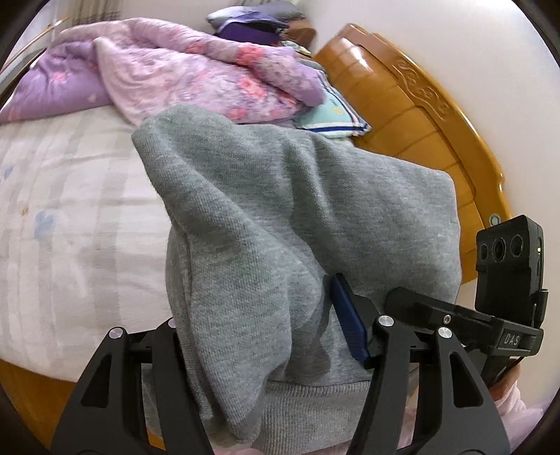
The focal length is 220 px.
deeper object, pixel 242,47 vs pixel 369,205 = pixel 242,47
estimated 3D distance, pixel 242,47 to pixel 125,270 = 87.3 cm
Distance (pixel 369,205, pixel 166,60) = 91.4 cm
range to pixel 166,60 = 55.6 cm
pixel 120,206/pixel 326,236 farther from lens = pixel 120,206
